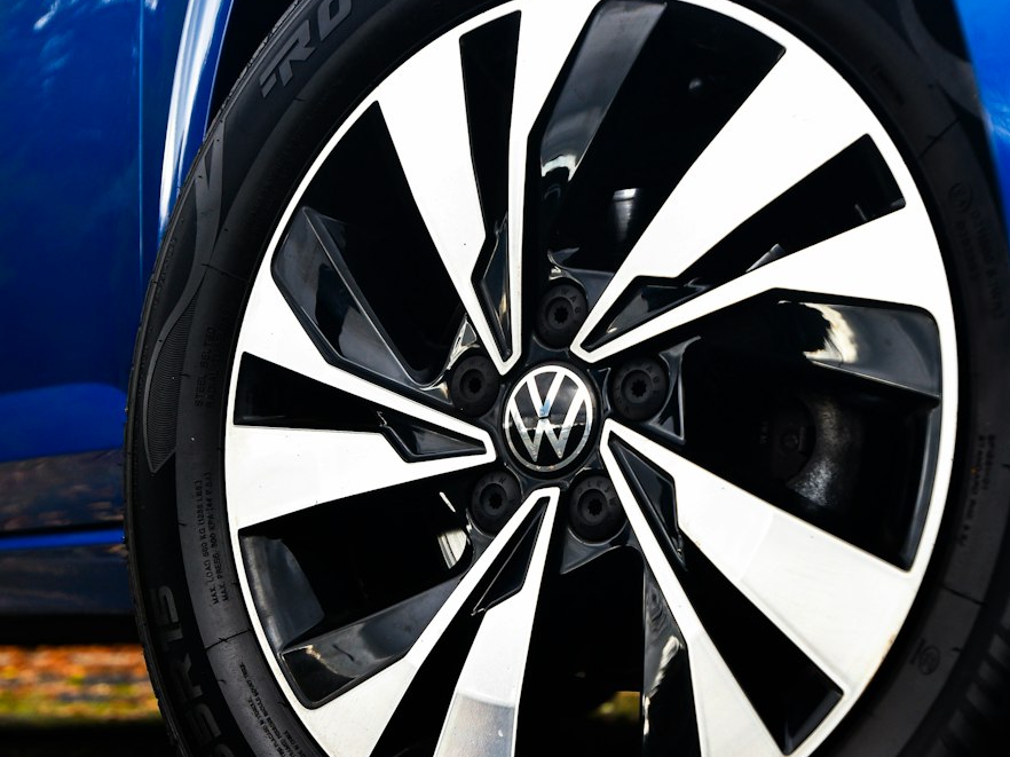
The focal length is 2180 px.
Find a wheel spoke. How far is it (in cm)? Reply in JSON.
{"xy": [712, 685], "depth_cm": 106.8}
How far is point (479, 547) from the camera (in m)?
1.154
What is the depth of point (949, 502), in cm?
101.0
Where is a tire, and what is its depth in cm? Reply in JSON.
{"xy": [602, 434], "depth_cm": 111.7}
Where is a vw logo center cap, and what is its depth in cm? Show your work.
Position in the image: (549, 418)
Opposite edges: (535, 470), (562, 365)
Apparent span = √((562 - 535)² + (470 - 365)²) = 108 px
Physical span ≈ 5.6 cm
Depth = focal length × physical span / apparent span = 2180 × 5.6 / 108 = 113.0 cm
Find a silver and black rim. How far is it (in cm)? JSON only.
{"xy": [589, 422], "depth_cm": 112.2}
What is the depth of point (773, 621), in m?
1.056
